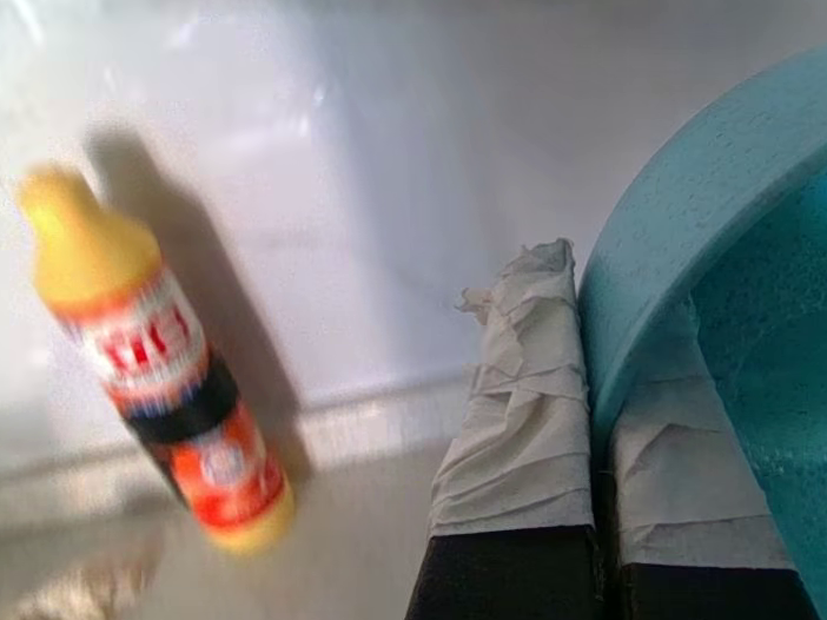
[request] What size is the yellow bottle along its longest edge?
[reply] 257 mm.
